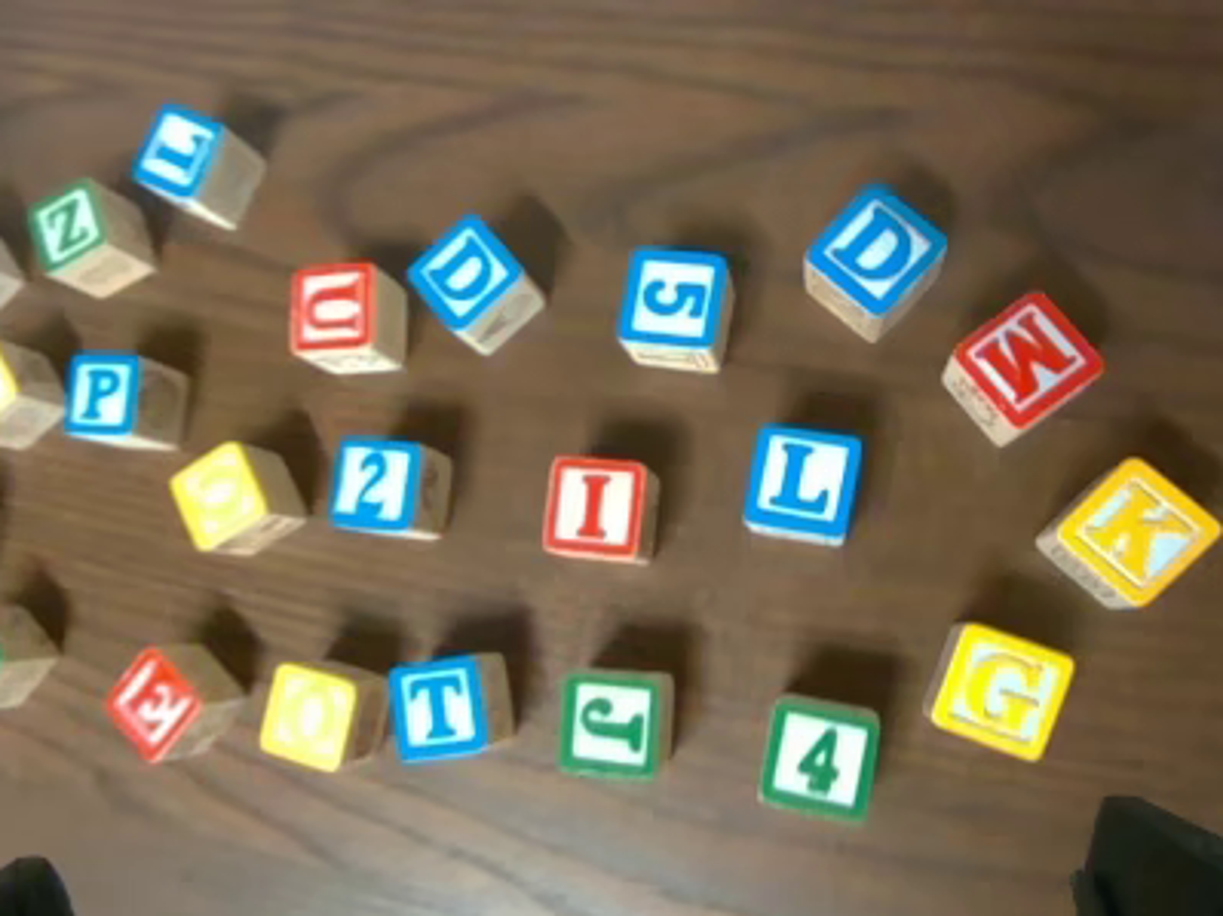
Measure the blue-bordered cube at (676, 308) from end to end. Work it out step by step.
Physical size ≈ 3.5 cm
Opposite edges: (670, 365), (683, 253)
Size in pixels = √((683 - 670)² + (365 - 253)²) = 113 px
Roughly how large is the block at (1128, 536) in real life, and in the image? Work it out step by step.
Physical size ≈ 3.5 cm
Opposite edges: (1082, 583), (1177, 487)
Size in pixels = √((1177 - 1082)² + (583 - 487)²) = 135 px
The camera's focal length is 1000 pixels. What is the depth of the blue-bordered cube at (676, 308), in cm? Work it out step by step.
Depth = focal length × physical size / size in pixels = 1000 × 3.5 / 113 = 31.0 cm
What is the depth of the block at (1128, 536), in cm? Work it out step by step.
Depth = focal length × physical size / size in pixels = 1000 × 3.5 / 135 = 25.9 cm
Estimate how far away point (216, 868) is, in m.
0.368
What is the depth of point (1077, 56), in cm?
31.0
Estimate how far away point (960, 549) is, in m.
0.308
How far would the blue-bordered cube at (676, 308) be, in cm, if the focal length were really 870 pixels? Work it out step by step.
Depth = focal length × physical size / size in pixels = 870 × 3.5 / 113 = 26.9 cm
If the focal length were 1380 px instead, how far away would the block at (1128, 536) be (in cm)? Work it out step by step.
Depth = focal length × physical size / size in pixels = 1380 × 3.5 / 135 = 35.8 cm
